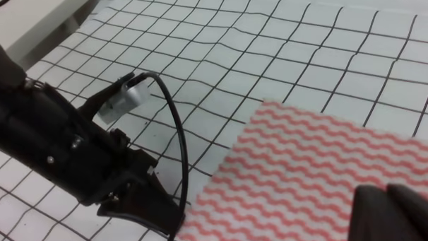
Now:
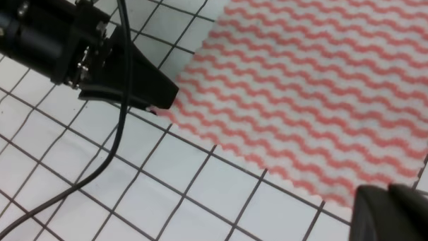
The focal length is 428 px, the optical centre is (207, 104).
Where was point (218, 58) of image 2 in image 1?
[234, 181]
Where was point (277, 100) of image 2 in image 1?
[290, 222]
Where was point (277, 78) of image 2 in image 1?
[288, 202]
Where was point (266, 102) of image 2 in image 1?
[280, 223]
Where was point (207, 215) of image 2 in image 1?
out of view
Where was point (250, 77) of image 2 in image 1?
[264, 199]
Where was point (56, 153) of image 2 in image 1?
out of view
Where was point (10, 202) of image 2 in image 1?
out of view
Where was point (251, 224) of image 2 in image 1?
out of view
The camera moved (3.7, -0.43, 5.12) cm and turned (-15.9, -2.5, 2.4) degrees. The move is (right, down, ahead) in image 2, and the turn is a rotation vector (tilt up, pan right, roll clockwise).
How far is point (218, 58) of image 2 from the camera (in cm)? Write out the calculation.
Same point in image 1: (234, 181)
Lens distortion: small
With the camera's turn undone = (234, 181) rotated by (15.9, 2.5, -2.4) degrees = (253, 60)
Shift in x = 253 − 218 = 35 px
Pixels from centre = 253 − 207 = 46 px
Depth = (focal length × move right − pixels from centre × move ahead) ÷ shift = (428 × 3.7 − 46 × 5.12) ÷ 35 = (1583.6 − 235.52) ÷ 35 = 1348.08 ÷ 35 = 38.5 cm
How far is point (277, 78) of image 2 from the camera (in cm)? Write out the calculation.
Same point in image 1: (288, 202)
Lens distortion: small
With the camera's turn undone = (288, 202) rotated by (15.9, 2.5, -2.4) degrees = (307, 78)
Shift in x = 307 − 277 = 30 px
Pixels from centre = 307 − 207 = 100 px
Depth = (focal length × move right − pixels from centre × move ahead) ÷ shift = (428 × 3.7 − 100 × 5.12) ÷ 30 = (1583.6 − 512) ÷ 30 = 1071.6 ÷ 30 = 35.7 cm
